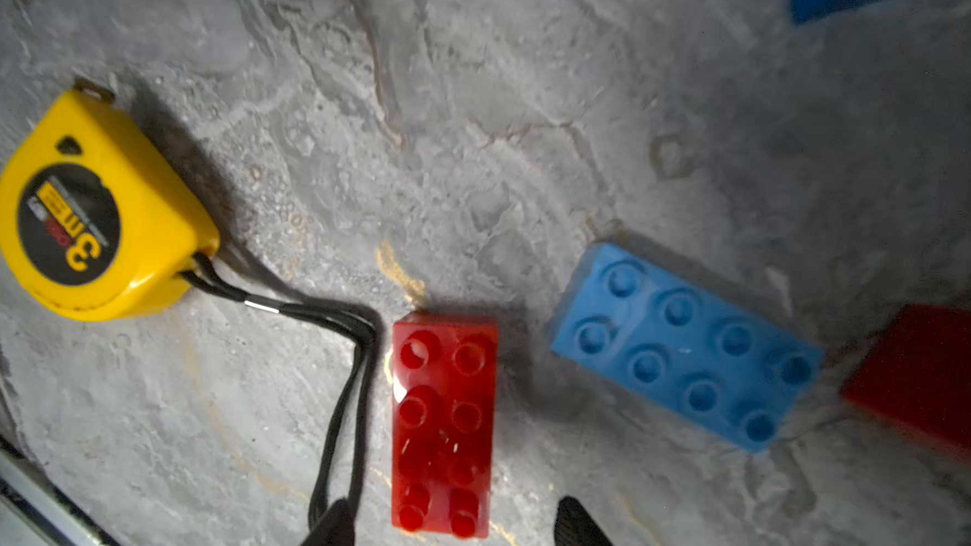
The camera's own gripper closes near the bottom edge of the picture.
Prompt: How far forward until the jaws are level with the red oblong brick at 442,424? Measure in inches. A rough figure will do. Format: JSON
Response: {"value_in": 1}

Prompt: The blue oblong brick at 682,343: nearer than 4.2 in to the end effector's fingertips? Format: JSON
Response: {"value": true}

